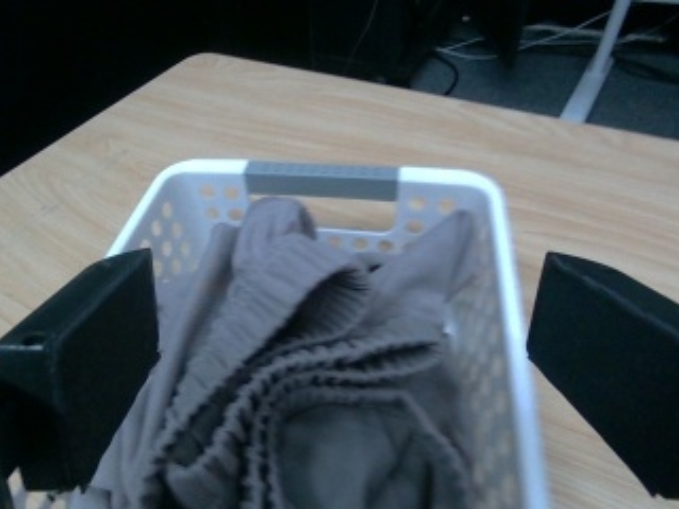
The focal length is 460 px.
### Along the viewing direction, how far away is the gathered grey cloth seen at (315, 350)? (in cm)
15.5

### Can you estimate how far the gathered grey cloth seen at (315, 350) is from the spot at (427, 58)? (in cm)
179.8

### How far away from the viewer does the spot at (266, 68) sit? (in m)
0.486

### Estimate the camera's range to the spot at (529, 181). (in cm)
34.0

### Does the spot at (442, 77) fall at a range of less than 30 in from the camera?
no

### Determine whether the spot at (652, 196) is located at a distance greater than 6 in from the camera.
yes

